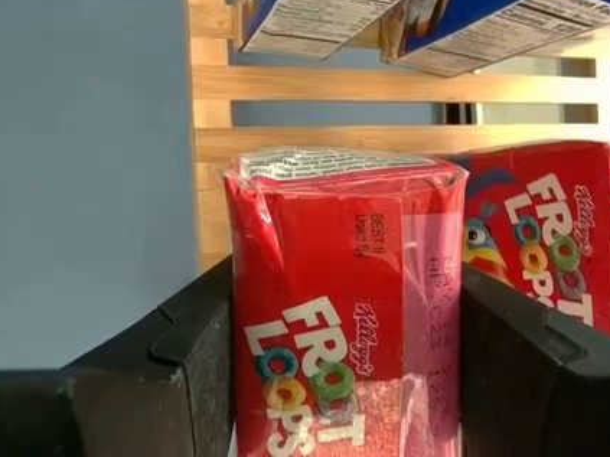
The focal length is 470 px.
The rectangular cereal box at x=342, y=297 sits 2.8cm from the gripper's fingertips.
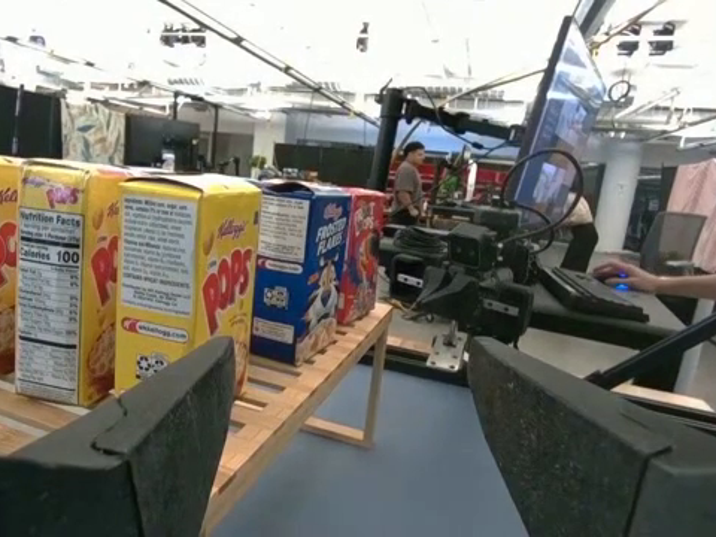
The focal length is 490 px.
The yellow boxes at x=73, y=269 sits 17.1cm from the gripper's fingertips.
